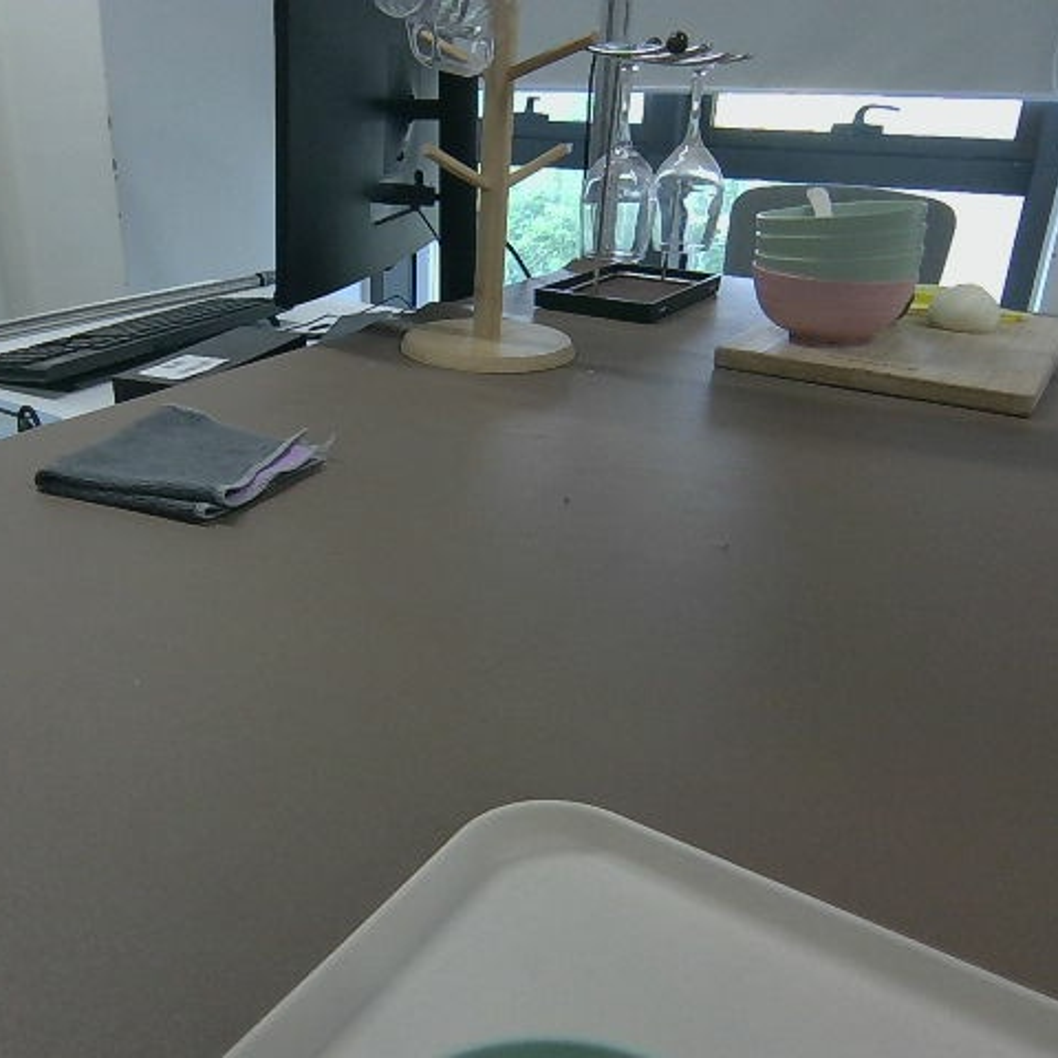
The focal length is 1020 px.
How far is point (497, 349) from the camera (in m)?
0.841
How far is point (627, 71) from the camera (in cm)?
105.3
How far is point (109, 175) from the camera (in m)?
2.212
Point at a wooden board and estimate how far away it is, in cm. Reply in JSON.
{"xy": [992, 373], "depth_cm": 78.8}
